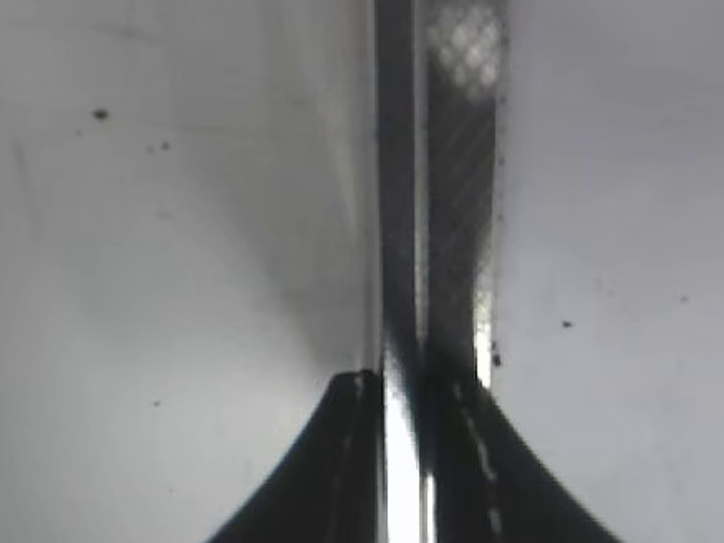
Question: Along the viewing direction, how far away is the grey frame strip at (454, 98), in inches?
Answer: 4in, roughly.

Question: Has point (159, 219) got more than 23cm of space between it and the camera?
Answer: No.

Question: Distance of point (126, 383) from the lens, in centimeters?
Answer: Estimated at 13cm.

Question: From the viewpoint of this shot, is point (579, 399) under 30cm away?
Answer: Yes.

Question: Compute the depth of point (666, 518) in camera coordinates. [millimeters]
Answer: Its depth is about 143mm.

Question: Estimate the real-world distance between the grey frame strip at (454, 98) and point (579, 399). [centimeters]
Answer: Around 5cm.

